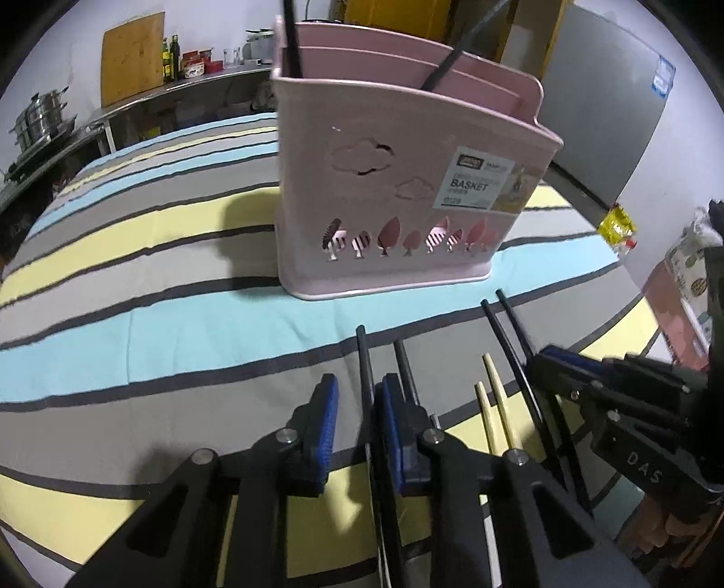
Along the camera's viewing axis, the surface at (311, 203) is 10.8 cm out.
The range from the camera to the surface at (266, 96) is 108.4 cm.
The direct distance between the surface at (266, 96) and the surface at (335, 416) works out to 159.5 cm.
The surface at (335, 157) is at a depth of 9.1 cm.
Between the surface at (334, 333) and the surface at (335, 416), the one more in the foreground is the surface at (335, 416).
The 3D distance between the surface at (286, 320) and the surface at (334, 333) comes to 2.5 cm.
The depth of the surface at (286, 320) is 13.9 cm.
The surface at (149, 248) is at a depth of 15.1 cm.
